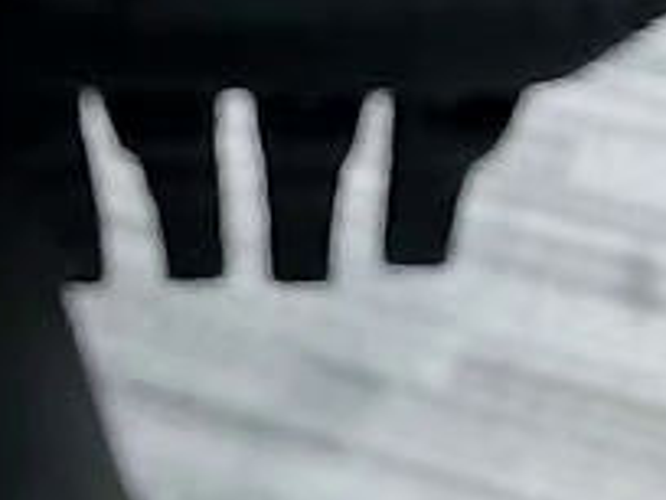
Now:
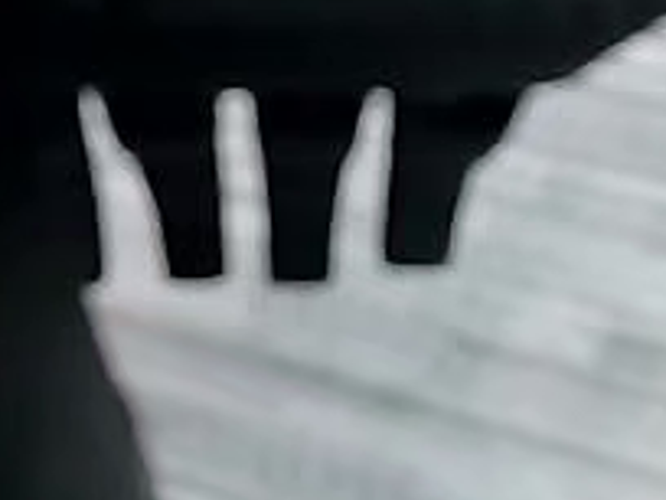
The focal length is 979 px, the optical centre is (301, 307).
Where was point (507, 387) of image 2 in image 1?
[365, 410]
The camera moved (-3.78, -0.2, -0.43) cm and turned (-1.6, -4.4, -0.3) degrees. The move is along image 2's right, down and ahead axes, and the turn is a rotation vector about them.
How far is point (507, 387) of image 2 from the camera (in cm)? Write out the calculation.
Same point in image 1: (365, 410)
Lens distortion: small
Without the rotation = (365, 410) rotated by (1.6, 4.4, 0.3) degrees = (440, 384)
Parallax in x = 440 - 507 = -67 px
Pixels from centre = 440 - 301 = 139 px
Depth = (focal length * move right - pixels from centre * move ahead) / parallax = (979 * (-3.78) - 139 * (-0.43)) / (-67) = (-3700.62 - (-59.77)) / (-67) = -3640.85 / (-67) = 54.3 cm
